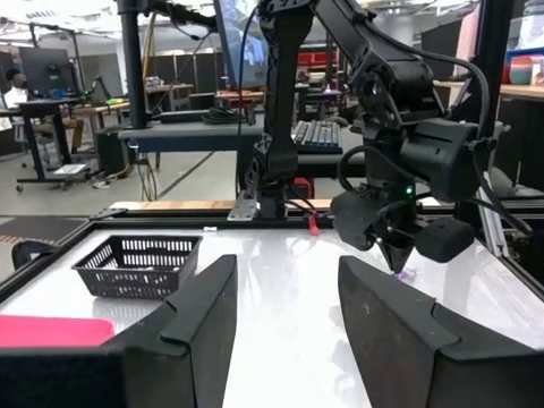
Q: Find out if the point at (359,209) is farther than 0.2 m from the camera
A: yes
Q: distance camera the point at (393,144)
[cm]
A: About 41.0 cm.
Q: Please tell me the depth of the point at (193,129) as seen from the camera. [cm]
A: Maybe 102.6 cm.
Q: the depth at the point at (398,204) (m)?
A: Its depth is about 0.435 m.
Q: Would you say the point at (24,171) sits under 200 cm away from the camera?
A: no
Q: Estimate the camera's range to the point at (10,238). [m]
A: Roughly 2.781 m.
